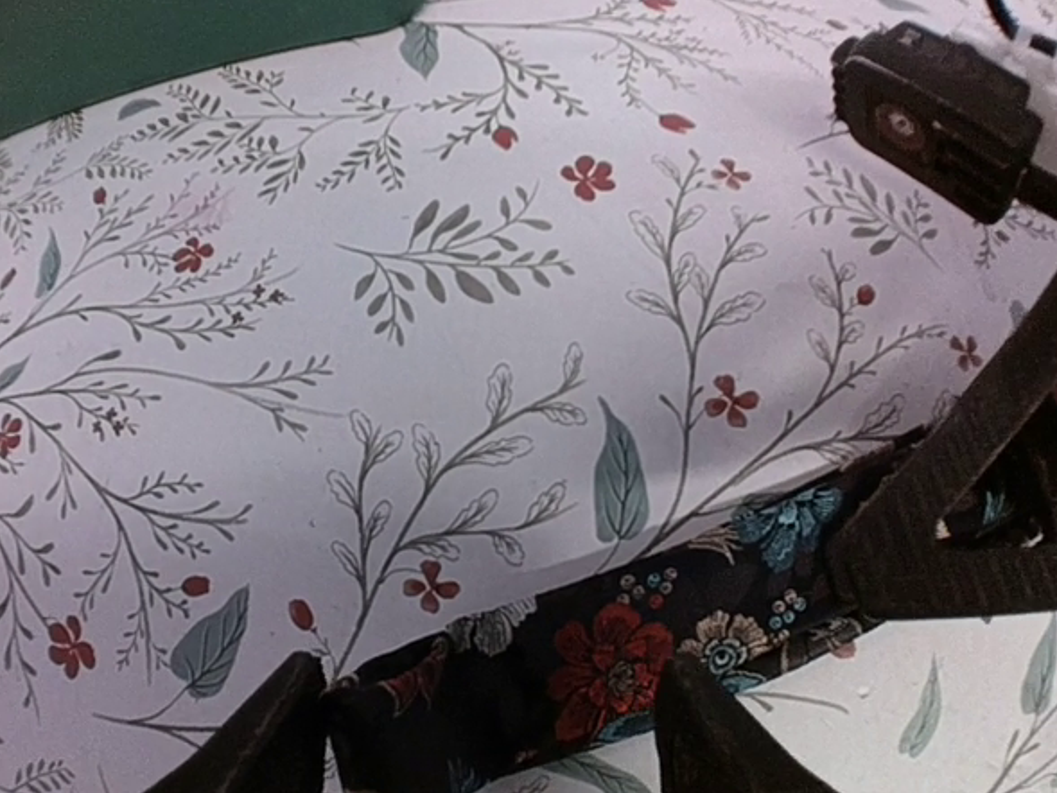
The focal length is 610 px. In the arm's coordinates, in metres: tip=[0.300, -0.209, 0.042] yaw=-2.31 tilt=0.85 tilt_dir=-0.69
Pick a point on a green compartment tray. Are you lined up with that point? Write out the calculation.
Green compartment tray: at (61, 33)
Spot straight below the gripper: (498, 673)
Gap right in the image ≈ -0.168 m
Gap up in the image ≈ 0.204 m
Image right, in the arm's axes = (cos(yaw), sin(yaw)) = (cos(-2.31), sin(-2.31)) = (-0.674, -0.739)
Image up, in the arm's axes = (-sin(yaw), cos(yaw)) = (0.739, -0.674)
Move = gap right · image right + gap up · image up = -0.168 · (-0.674, -0.739) + 0.204 · (0.739, -0.674) = (0.264, -0.013) m
Goal = tip + move = (0.300, -0.209) + (0.264, -0.013) = (0.564, -0.222) m
Distance to move = √(0.264² + (-0.013)²) = 0.264 m
Lined up (within 0.02 m)? 0.264 ≥ 0.02, so no
